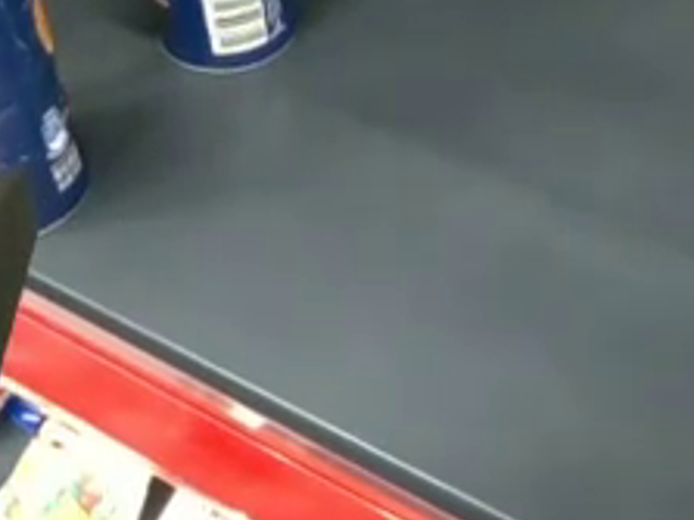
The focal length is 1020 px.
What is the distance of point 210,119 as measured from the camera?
0.435 metres

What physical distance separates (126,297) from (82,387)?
39mm

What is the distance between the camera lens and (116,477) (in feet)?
2.455

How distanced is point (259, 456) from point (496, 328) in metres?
0.092

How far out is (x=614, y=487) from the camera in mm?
319

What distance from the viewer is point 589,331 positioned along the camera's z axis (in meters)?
0.358

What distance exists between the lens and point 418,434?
33.3 centimetres

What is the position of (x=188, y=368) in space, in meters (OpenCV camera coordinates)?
(-0.055, 0.038, 0.354)

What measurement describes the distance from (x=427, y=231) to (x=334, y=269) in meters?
0.039

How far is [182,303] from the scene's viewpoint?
1.220 ft

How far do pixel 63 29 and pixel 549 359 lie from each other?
0.280 meters

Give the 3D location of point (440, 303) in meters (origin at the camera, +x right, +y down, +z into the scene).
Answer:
(0.033, 0.016, 0.367)

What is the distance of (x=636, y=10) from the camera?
1.552 ft

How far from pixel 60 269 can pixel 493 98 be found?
0.191 metres

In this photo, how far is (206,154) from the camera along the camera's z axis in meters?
0.421

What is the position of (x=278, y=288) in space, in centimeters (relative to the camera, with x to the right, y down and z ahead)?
(-2.5, 1.1, 37.5)

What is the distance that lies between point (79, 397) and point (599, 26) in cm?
27.8

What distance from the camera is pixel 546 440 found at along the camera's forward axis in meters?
0.331
